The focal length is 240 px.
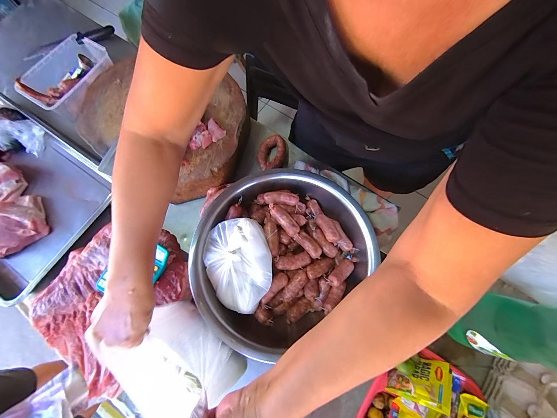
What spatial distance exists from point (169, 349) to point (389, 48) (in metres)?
0.500

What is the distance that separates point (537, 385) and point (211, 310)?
0.515 metres

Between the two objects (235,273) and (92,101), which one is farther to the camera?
(92,101)

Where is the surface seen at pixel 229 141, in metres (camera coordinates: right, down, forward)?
(-0.124, -0.169, 0.605)

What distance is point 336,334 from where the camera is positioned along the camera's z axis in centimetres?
25.7

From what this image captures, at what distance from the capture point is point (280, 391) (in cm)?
24.7

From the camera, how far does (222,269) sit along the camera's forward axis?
0.503 metres

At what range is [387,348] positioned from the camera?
22.9cm

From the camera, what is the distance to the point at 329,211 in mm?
595

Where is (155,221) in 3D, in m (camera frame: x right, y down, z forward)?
(-0.182, 0.018, 0.358)

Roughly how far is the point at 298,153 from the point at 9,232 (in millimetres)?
763

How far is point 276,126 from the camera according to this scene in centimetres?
151.3

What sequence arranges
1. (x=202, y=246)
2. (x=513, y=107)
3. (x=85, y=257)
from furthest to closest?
1. (x=85, y=257)
2. (x=202, y=246)
3. (x=513, y=107)

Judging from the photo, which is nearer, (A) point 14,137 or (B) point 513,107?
(B) point 513,107

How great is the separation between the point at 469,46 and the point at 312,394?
12.30 inches

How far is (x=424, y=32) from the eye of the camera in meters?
0.181

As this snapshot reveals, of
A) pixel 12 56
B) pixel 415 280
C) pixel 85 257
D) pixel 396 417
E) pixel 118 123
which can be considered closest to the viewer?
pixel 415 280

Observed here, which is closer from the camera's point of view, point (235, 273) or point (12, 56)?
point (235, 273)

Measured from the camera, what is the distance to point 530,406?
1.119ft

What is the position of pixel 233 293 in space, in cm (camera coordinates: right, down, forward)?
(-9.3, 17.6, 50.3)

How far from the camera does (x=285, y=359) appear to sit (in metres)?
0.278

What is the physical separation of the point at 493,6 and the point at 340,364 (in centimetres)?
29.4

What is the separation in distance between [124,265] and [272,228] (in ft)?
0.922
